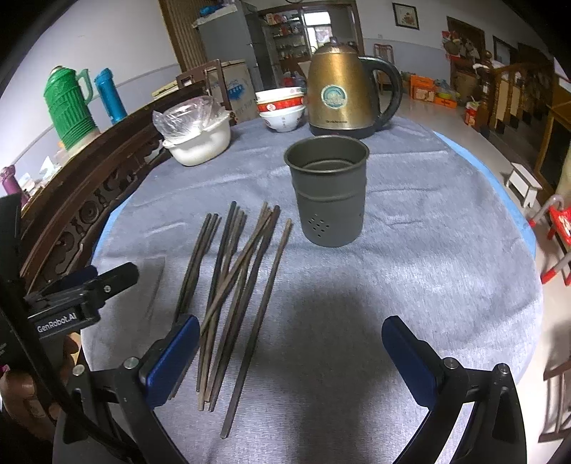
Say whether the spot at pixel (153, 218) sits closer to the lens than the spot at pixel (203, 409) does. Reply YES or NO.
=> NO
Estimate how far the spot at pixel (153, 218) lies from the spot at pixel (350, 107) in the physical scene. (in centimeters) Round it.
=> 44
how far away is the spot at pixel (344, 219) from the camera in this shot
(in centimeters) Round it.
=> 21
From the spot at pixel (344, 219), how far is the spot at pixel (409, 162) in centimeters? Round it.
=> 24
